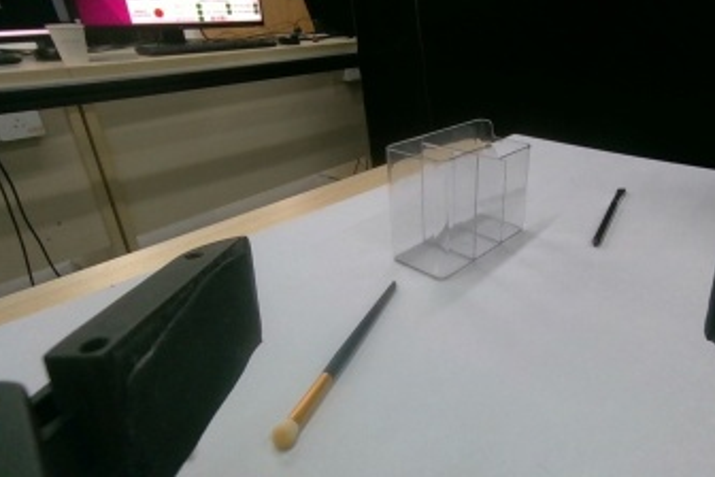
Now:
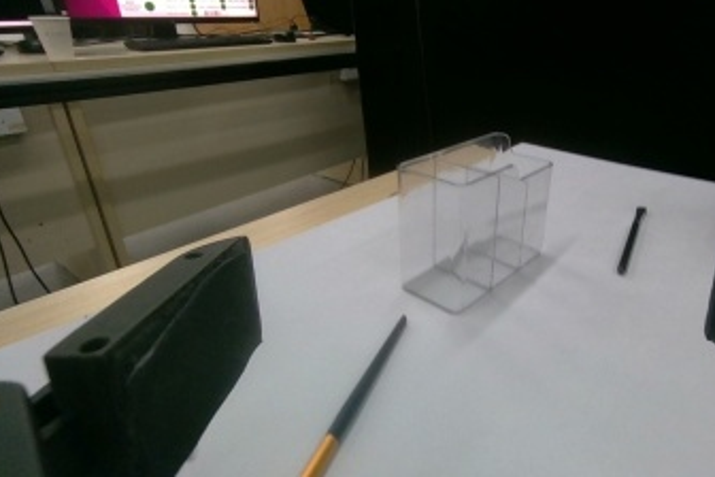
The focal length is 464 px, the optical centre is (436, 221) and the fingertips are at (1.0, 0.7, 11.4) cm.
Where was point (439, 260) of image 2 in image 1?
[428, 236]
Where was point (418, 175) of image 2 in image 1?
[405, 155]
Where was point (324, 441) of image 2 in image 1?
[320, 378]
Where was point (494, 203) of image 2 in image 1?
[474, 180]
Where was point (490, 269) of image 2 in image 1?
[473, 242]
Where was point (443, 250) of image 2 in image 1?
[431, 225]
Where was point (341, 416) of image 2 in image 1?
[335, 359]
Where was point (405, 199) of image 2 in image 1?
[393, 176]
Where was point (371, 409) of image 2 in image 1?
[362, 356]
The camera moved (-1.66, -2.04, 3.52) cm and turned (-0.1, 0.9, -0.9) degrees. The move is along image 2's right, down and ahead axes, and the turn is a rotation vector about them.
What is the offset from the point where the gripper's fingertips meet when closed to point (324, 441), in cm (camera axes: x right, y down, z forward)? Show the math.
Same point in image 1: (320, 378)
Lens distortion: small
Without the rotation = (320, 378) rotated by (0.1, -0.9, 0.9) degrees = (310, 376)
Shift in y = 376 − 441 = -65 px
Pixels from centre = 376 − 221 = 155 px
Depth = (focal length × move down − pixels from centre × move ahead) ÷ shift = (464 × (-2.04) − 155 × 3.52) ÷ (-65) = (-946.56 − 545.6) ÷ (-65) = -1492.16 ÷ (-65) = 23.0 cm
Right of the camera = (x − centre x) × depth ÷ focal length = (324 − 436) × 23.0 ÷ 464 = -5.6 cm
Down from the camera = (y − centre y) × depth ÷ focal length = (441 − 221) × 23.0 ÷ 464 = 10.9 cm
From the fingertips = (right, down, depth) − fingertips = (-5.6, 10.9, 23.0) − (1.0, 0.7, 11.4) = (-6.6, 10.2, 11.6) cm
Between the fingers? no
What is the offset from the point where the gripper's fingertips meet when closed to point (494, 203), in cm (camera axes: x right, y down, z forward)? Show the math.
Same point in image 1: (474, 180)
Lens distortion: small
Without the rotation = (474, 180) rotated by (0.1, -0.9, 0.9) degrees = (467, 180)
Shift in x = 467 − 494 = -27 px
Pixels from centre = 467 − 436 = 31 px
Depth = (focal length × move right − pixels from centre × move ahead) ÷ shift = (464 × (-1.66) − 31 × 3.52) ÷ (-27) = (-770.24 − 109.12) ÷ (-27) = -879.36 ÷ (-27) = 32.6 cm
Right of the camera = (x − centre x) × depth ÷ focal length = (494 − 436) × 32.6 ÷ 464 = 4.1 cm
Down from the camera = (y − centre y) × depth ÷ focal length = (203 − 221) × 32.6 ÷ 464 = -1.3 cm
From the fingertips = (right, down, depth) − fingertips = (4.1, -1.3, 32.6) − (1.0, 0.7, 11.4) = (3.1, -2.0, 21.2) cm
Between the fingers? no
